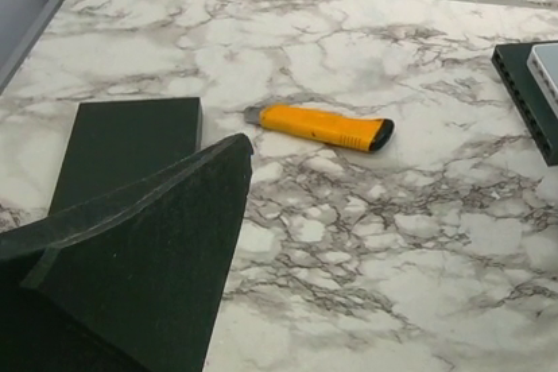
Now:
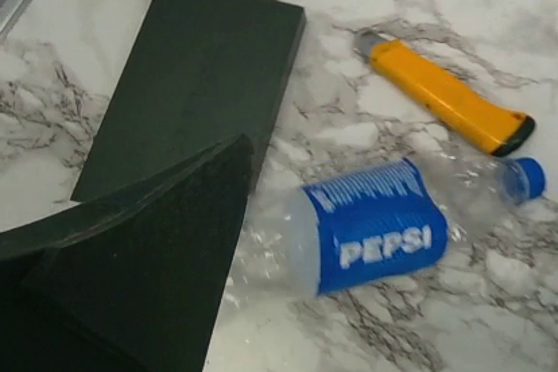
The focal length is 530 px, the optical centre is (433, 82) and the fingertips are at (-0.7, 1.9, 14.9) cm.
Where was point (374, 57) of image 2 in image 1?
[262, 117]
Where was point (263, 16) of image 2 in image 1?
[170, 109]
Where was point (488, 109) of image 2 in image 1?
[356, 122]
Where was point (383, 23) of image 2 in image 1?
[262, 101]
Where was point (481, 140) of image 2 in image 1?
[358, 143]
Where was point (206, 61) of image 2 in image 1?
[131, 147]
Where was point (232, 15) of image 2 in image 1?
[144, 114]
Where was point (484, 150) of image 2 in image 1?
[363, 149]
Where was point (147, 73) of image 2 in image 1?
[82, 168]
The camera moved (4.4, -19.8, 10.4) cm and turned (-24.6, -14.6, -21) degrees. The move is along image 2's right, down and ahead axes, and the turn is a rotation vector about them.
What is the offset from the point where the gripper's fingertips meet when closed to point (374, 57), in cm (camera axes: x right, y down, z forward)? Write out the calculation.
Match in image 1: (262, 117)
Lens distortion: small
Corrected for the turn = (262, 117) rotated by (24.6, 14.6, 21) degrees = (435, -155)
Disparity in y = -155 - 57 = -212 px
Pixels from centre = -155 - 82 = -237 px
Depth = (focal length * move down - pixels from centre * move ahead) / disparity = (530 * (-19.8) - (-237) * 10.4) / (-212) = (-10494 - (-2464.8)) / (-212) = -8029.2 / (-212) = 37.9 cm
Right of the camera = (x - centre x) * depth / focal length = (374 - 433) * 37.9 / 530 = -4.2 cm
Down from the camera = (y - centre y) * depth / focal length = (57 - 82) * 37.9 / 530 = -1.8 cm
Offset = (right, down, depth) - fingertips = (-4.2, -1.8, 37.9) - (-0.7, 1.9, 14.9) = (-3.5, -3.7, 23.0) cm
Would closing now pinch that exact spot? no
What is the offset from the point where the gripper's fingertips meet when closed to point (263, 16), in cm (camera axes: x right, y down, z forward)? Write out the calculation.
Match in image 1: (170, 109)
Lens distortion: small
Corrected for the turn = (170, 109) rotated by (24.6, 14.6, 21) degrees = (353, -193)
Disparity in y = -193 - 16 = -209 px
Pixels from centre = -193 - 82 = -275 px
Depth = (focal length * move down - pixels from centre * move ahead) / disparity = (530 * (-19.8) - (-275) * 10.4) / (-209) = (-10494 - (-2860)) / (-209) = -7634 / (-209) = 36.5 cm
Right of the camera = (x - centre x) * depth / focal length = (263 - 433) * 36.5 / 530 = -11.7 cm
Down from the camera = (y - centre y) * depth / focal length = (16 - 82) * 36.5 / 530 = -4.5 cm
Offset = (right, down, depth) - fingertips = (-11.7, -4.5, 36.5) - (-0.7, 1.9, 14.9) = (-11.0, -6.4, 21.6) cm
Would closing now pinch that exact spot? no
